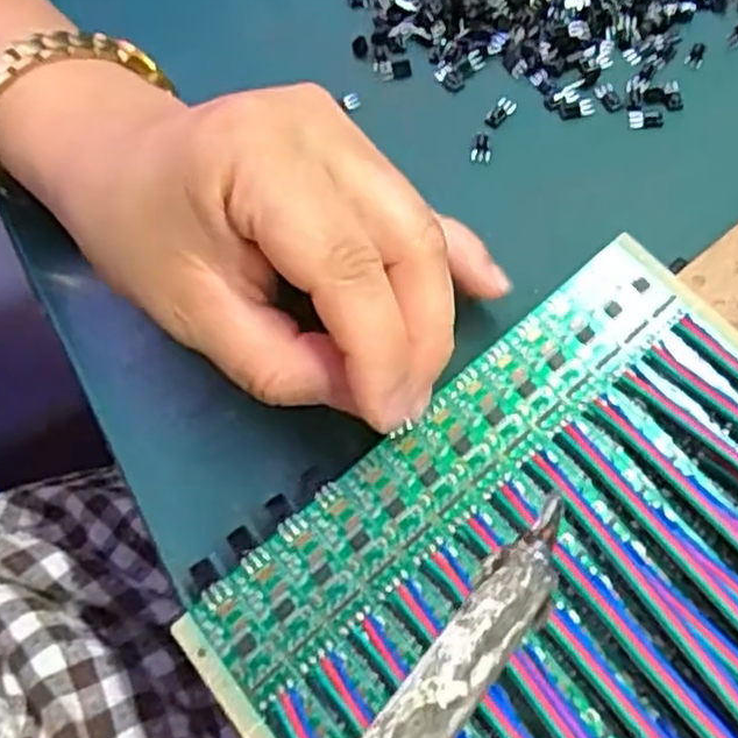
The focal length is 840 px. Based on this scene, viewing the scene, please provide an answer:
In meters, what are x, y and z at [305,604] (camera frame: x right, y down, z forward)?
(-0.013, 0.058, 0.230)

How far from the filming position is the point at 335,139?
213mm

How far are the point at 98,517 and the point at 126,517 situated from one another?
14mm

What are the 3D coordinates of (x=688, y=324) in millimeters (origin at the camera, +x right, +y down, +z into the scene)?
(94, -13, 234)

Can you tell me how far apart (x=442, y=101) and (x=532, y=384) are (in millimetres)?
120

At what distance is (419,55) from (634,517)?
0.188 metres

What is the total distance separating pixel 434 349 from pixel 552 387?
4.0 cm

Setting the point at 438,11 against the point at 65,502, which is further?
the point at 65,502

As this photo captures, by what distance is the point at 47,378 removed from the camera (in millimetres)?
1002

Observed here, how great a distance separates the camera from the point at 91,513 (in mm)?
422

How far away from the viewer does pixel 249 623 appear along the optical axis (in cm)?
23.1

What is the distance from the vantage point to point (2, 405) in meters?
1.018

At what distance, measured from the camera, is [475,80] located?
0.978 feet

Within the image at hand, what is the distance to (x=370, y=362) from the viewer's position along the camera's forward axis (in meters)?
0.203

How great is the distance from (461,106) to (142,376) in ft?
0.462

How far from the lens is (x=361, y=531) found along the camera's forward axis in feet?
0.762

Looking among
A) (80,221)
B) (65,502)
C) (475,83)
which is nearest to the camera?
(80,221)

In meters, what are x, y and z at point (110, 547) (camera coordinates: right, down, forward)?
(-0.109, 0.074, 0.411)

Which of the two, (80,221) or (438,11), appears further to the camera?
(438,11)

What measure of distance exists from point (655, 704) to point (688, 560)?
1.35 inches

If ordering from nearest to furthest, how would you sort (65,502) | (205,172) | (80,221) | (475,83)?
(205,172) → (80,221) → (475,83) → (65,502)

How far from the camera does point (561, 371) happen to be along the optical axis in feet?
0.780
